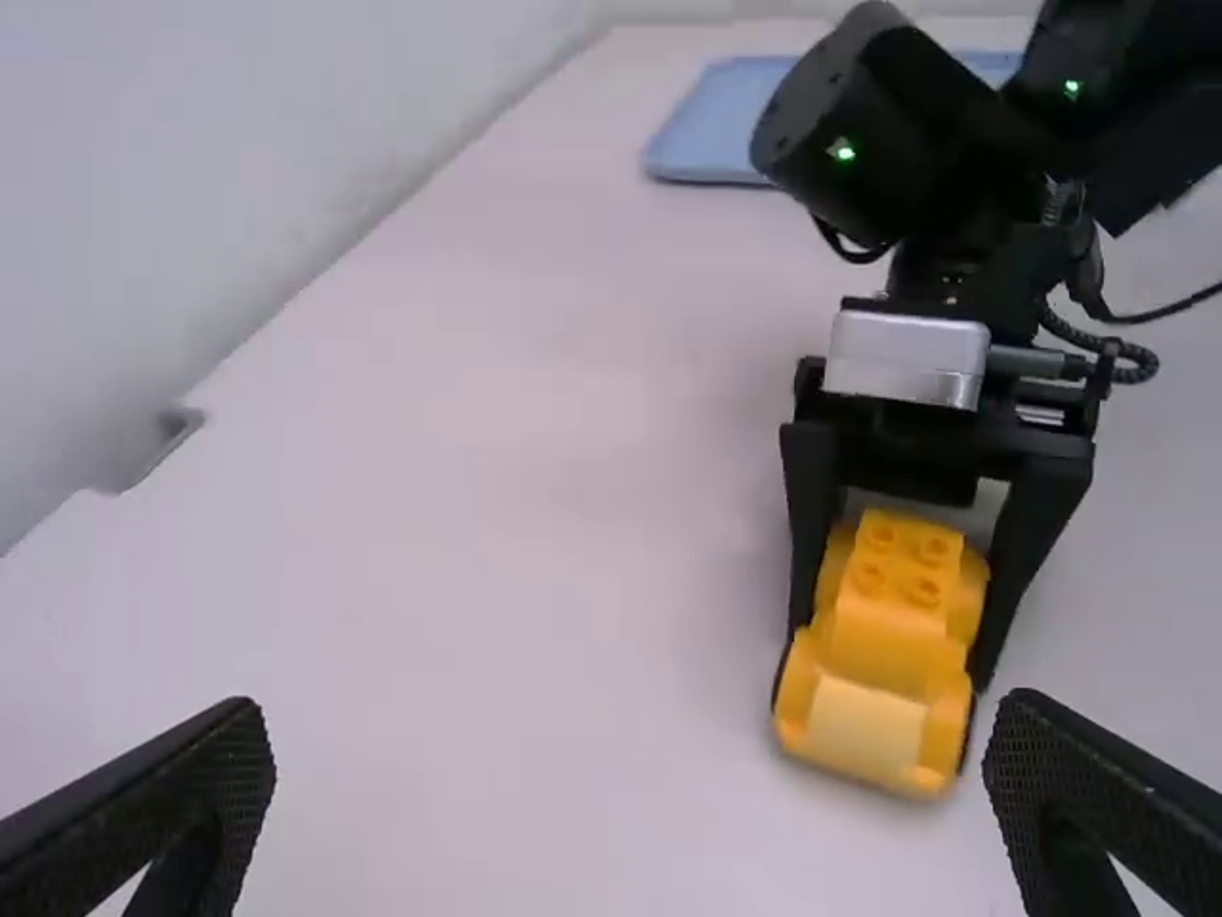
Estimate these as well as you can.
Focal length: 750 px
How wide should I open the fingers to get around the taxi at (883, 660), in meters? about 0.051 m
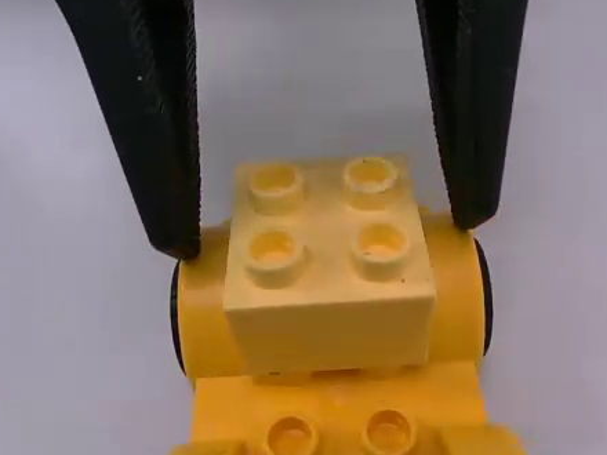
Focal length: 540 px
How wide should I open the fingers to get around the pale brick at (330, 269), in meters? about 0.032 m
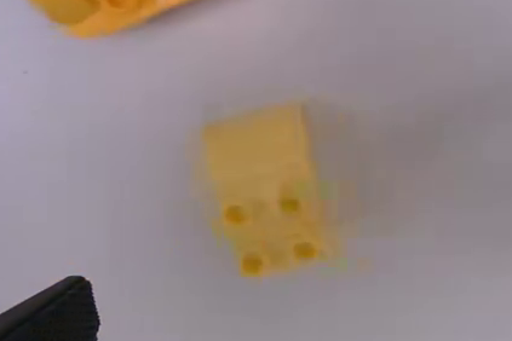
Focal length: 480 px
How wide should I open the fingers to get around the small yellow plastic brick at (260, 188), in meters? about 0.031 m
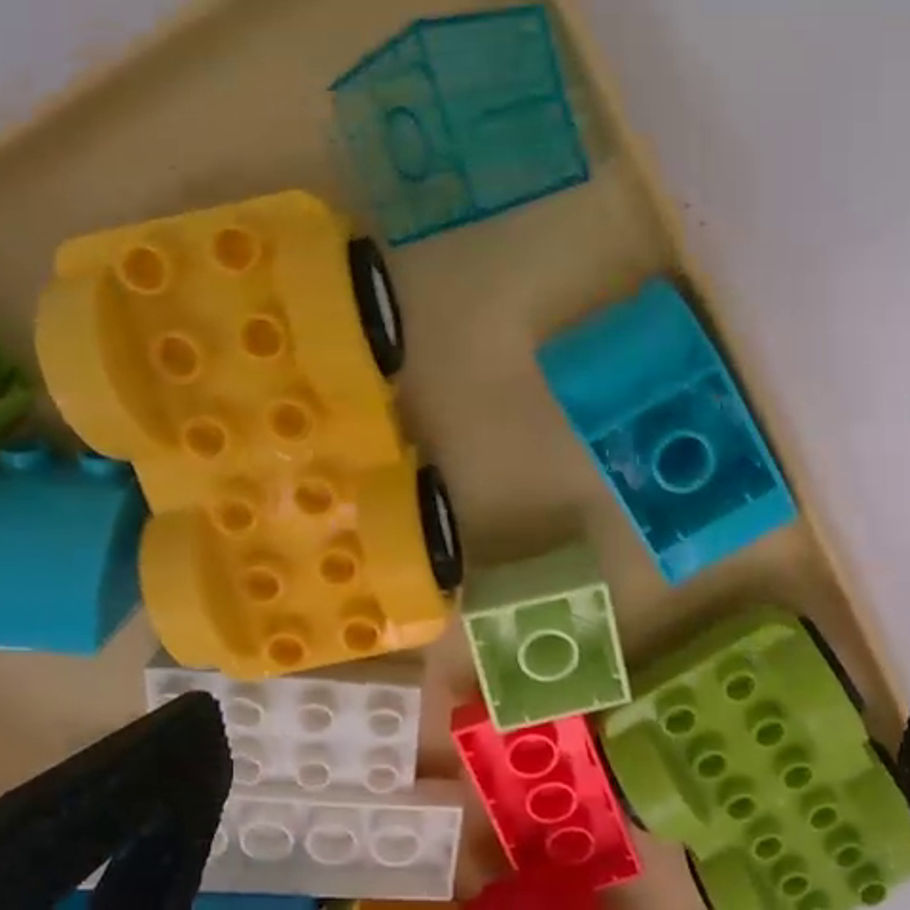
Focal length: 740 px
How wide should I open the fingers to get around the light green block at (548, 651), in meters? about 0.032 m
